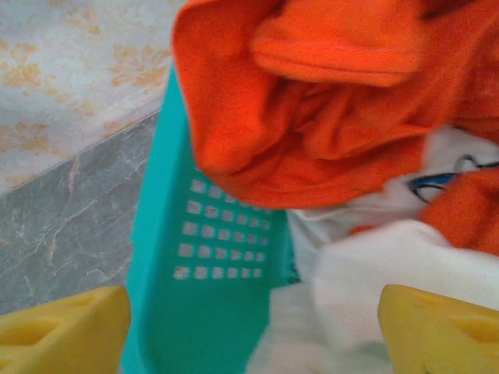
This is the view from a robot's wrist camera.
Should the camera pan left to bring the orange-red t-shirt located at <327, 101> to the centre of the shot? no
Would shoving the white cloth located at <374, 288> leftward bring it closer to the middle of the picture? yes
